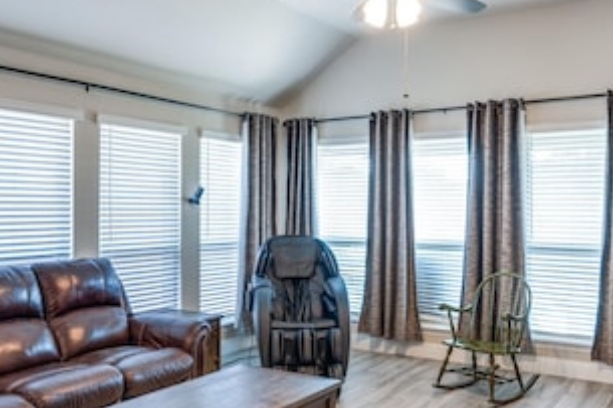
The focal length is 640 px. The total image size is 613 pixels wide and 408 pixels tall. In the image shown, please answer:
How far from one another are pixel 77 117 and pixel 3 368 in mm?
1962

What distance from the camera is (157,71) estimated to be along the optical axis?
5396 mm

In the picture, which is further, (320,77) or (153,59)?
(320,77)

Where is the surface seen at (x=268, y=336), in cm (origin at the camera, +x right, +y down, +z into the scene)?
(-29, 100, 475)

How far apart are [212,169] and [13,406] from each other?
3.24 meters

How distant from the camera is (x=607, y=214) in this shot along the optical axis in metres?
4.99

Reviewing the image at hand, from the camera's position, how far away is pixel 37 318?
394 cm

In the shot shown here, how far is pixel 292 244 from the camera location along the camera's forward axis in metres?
5.39

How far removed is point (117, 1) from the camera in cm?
443

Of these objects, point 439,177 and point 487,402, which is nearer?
point 487,402

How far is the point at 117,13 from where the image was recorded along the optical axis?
4543 mm

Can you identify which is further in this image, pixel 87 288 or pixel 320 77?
pixel 320 77

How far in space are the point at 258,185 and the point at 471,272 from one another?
2.17 meters

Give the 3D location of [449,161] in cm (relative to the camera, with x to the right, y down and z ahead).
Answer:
(129, -37, 581)

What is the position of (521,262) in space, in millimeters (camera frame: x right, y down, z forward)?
(1798, 495, 5333)

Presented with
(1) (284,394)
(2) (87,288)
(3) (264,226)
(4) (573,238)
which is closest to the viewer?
(1) (284,394)

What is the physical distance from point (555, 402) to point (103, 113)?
3.98 m

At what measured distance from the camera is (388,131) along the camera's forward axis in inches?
235

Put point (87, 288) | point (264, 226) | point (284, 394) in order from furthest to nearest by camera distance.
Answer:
1. point (264, 226)
2. point (87, 288)
3. point (284, 394)

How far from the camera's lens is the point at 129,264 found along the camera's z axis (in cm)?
514

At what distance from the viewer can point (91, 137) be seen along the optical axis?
4.83 m

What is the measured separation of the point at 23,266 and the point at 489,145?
3.75 m

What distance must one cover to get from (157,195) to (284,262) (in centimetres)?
121
